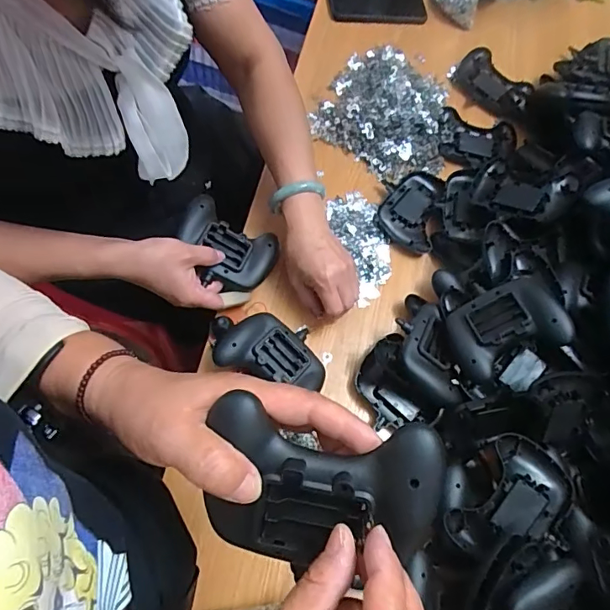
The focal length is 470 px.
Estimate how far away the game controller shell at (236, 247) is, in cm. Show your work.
Edges: (181, 224), (267, 276)
Actual span ~ 12.7 cm
Span in pixels = sqrt((267 - 181)**2 + (276 - 224)**2) = 100 px
Depth = focal length * actual span / span in pixels = 470 * 12.7 / 100 = 59.7 cm
